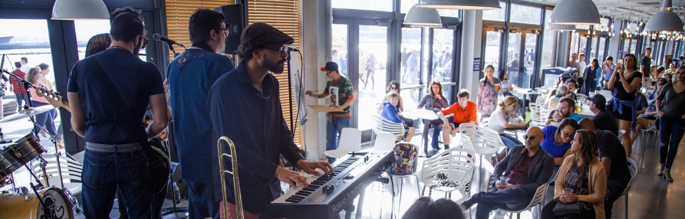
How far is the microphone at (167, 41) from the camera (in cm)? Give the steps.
Opposite edges: (154, 33), (186, 47)
Actual span across the view: about 20.9 cm
Span in pixels = sqrt((186 - 154)^2 + (47 - 33)^2) = 35 px
Focal length: about 410 px
Distance = focal length * actual span / span in pixels = 410 * 20.9 / 35 = 244.8 cm
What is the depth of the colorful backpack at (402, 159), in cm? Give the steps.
Opposite edges: (402, 142), (402, 175)
Actual span across the view: about 34.8 cm
Span in pixels = 175 - 142 = 33 px
Distance = focal length * actual span / span in pixels = 410 * 34.8 / 33 = 432.4 cm
